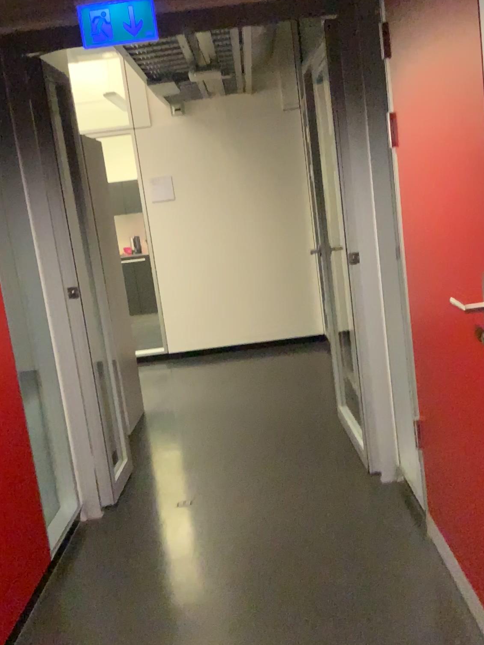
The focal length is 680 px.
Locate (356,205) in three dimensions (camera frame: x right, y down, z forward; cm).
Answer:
(52, -52, 307)

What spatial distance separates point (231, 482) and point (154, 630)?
1.18 meters

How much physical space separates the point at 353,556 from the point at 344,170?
1.66 meters

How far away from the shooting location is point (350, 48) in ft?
9.49

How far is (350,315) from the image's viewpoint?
10.8 ft

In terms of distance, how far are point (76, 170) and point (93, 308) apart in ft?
2.31

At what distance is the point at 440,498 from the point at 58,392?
5.70 ft

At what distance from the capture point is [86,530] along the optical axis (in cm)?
311

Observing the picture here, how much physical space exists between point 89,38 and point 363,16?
1.15 meters

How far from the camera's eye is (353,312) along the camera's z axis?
324 cm

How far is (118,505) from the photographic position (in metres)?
3.34

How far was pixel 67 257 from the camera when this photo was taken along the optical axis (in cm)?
323

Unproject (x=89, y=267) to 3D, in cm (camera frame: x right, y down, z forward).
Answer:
(-81, -30, 367)

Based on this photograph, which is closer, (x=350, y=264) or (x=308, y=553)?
(x=308, y=553)

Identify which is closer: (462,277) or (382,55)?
(462,277)

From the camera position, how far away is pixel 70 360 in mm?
3182

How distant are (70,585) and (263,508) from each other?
89cm

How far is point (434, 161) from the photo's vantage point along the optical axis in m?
1.94

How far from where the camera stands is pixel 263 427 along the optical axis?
13.8 feet

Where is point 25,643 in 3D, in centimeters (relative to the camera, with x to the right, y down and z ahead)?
(-72, 108, 232)

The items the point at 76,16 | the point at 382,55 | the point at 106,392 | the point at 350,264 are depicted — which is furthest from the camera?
the point at 106,392

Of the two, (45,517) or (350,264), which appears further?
(350,264)

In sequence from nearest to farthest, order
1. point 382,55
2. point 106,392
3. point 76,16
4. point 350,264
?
point 382,55, point 76,16, point 350,264, point 106,392
